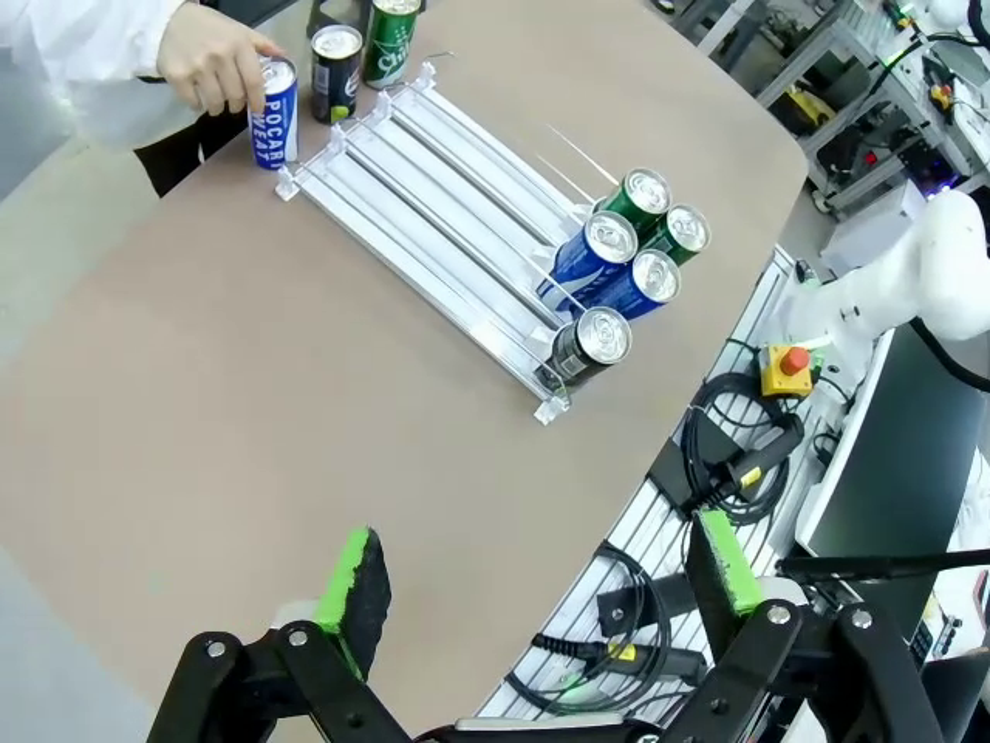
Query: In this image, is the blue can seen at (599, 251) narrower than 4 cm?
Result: no
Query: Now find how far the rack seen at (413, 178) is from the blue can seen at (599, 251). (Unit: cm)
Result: approximately 24.0 cm
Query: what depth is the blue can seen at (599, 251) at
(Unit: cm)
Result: approximately 47.4 cm
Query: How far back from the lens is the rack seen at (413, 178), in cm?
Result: approximately 58.9 cm
